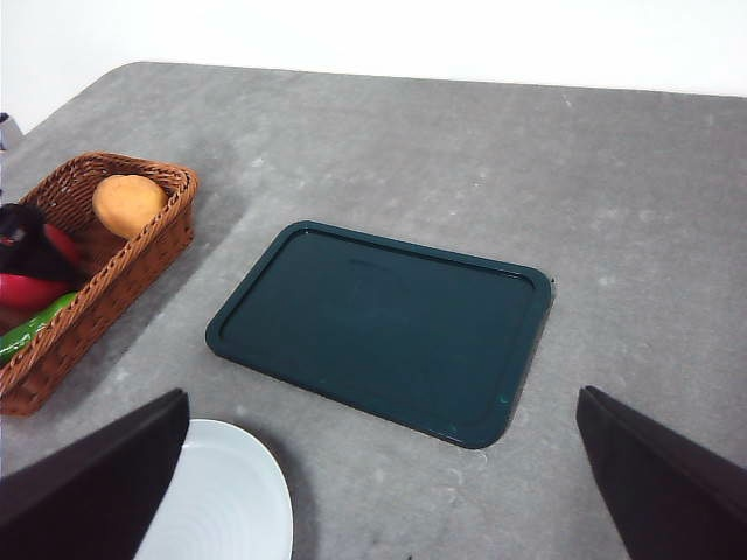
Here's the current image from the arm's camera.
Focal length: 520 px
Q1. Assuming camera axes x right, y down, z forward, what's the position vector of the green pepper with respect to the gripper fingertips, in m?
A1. (-0.311, 0.021, 0.324)

